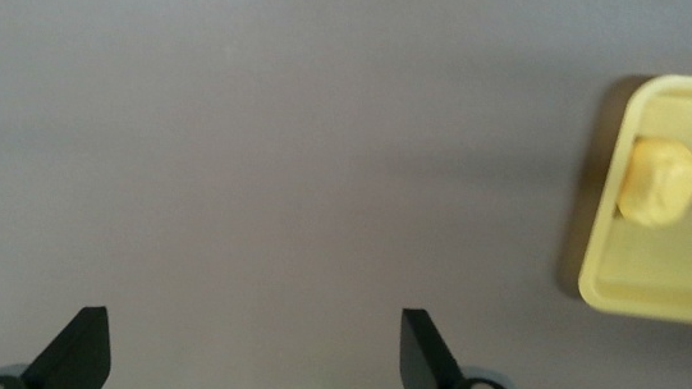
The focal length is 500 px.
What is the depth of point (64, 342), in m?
0.128
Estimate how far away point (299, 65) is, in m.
0.533
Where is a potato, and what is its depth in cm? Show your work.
Position in the image: (656, 181)
Opposite edges: (654, 138), (654, 227)
Size in the image = 227 − 138 = 89 px
Physical size ≈ 8.7 cm
Depth = focal length × physical size / size in the image = 500 × 8.7 / 89 = 48.9 cm
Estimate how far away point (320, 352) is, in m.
0.621
